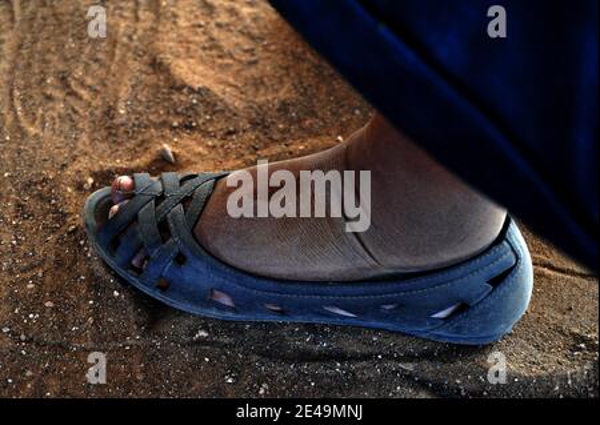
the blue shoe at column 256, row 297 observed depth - 0.592 m
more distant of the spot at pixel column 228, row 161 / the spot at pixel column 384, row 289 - the spot at pixel column 228, row 161
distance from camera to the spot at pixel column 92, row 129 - 0.701 m
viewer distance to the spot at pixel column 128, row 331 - 0.616 m
